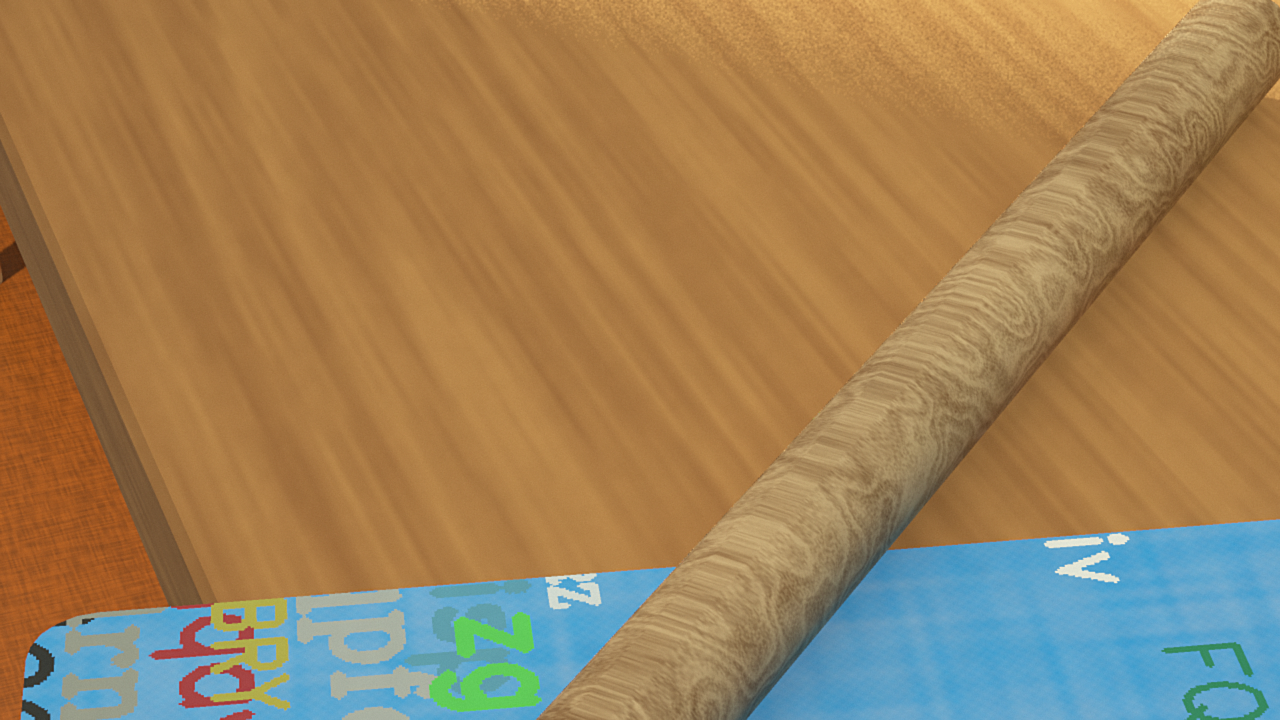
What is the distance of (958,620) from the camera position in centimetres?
52.0

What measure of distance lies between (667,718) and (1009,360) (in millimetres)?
124

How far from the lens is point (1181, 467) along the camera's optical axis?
1.835 feet

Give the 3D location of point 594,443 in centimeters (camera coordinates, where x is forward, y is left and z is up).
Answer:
(56.8, 0.9, -1.6)

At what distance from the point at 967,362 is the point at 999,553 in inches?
1.39

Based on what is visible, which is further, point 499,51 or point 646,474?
point 499,51

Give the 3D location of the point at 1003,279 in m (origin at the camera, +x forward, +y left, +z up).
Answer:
(0.566, -0.068, 0.015)

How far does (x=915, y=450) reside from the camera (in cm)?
52.8

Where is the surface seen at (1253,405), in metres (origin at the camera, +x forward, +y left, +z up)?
(0.576, -0.116, -0.009)

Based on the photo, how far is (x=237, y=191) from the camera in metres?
0.650

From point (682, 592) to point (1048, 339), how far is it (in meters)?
0.116

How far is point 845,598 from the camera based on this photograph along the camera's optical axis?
512 mm

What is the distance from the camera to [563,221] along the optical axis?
2.092ft

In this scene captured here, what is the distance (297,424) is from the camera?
1.884 feet

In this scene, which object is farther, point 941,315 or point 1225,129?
point 1225,129

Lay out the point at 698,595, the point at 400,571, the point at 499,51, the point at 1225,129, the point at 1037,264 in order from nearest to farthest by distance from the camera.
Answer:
the point at 698,595 → the point at 400,571 → the point at 1037,264 → the point at 1225,129 → the point at 499,51

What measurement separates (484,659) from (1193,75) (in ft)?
0.714

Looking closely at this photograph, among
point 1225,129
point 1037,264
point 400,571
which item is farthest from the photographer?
point 1225,129

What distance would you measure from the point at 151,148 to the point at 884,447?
21.6 centimetres

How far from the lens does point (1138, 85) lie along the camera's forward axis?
632 mm

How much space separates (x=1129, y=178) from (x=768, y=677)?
0.164 m

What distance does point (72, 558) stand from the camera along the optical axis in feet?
6.074
